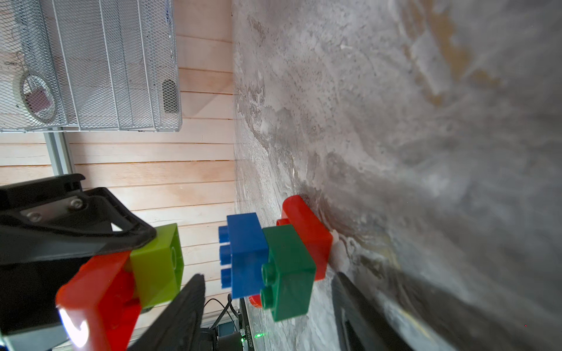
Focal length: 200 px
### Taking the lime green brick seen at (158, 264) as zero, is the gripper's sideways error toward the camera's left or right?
right

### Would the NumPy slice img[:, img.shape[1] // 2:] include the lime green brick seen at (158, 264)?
no

